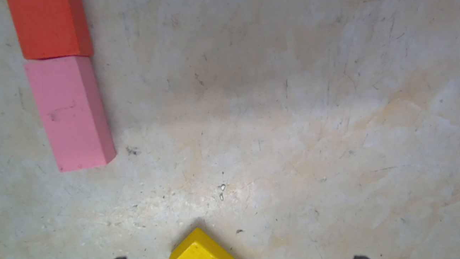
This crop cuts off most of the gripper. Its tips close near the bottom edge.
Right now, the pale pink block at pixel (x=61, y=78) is 13 cm from the gripper tips.
